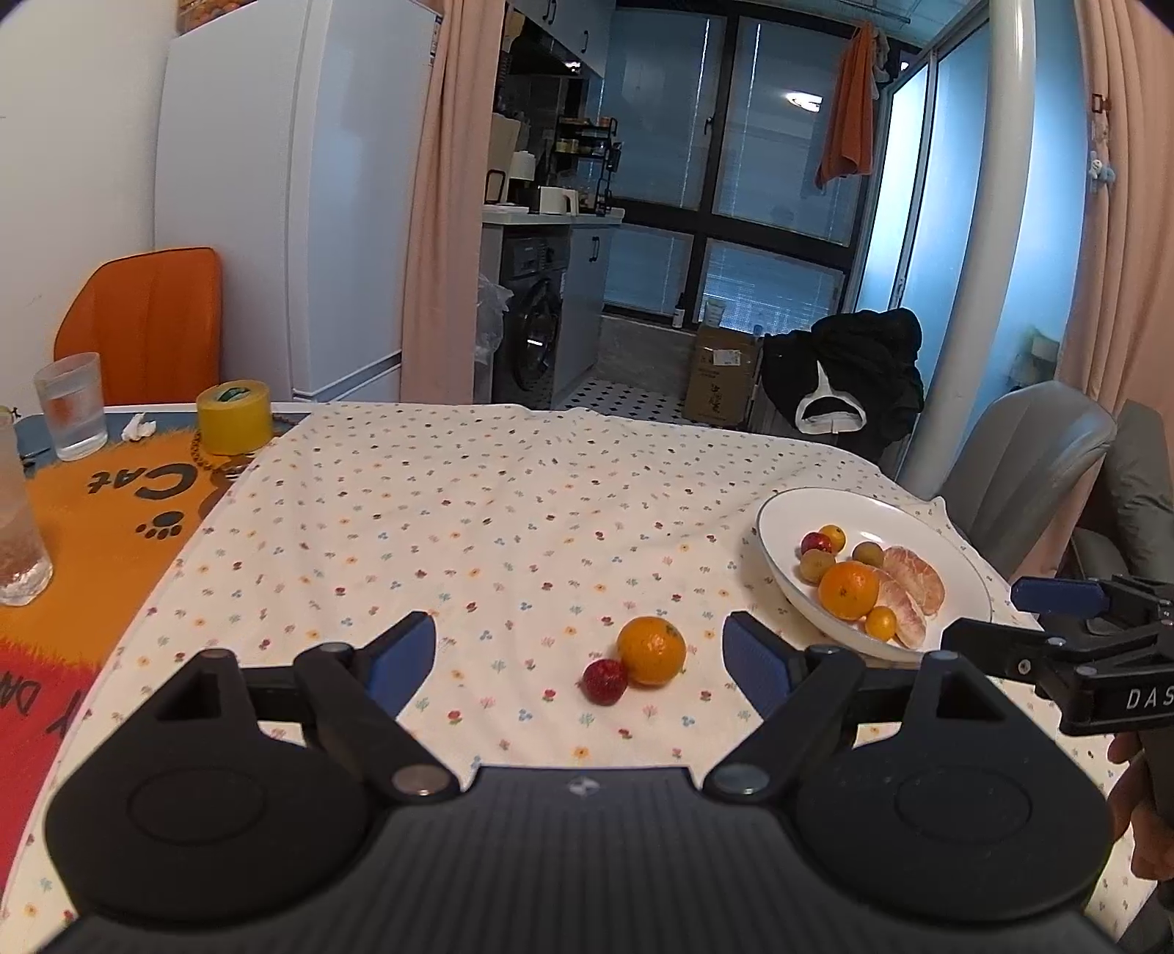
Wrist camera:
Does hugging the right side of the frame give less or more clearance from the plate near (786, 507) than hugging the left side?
less

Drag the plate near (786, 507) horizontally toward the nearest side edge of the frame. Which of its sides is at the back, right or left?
left

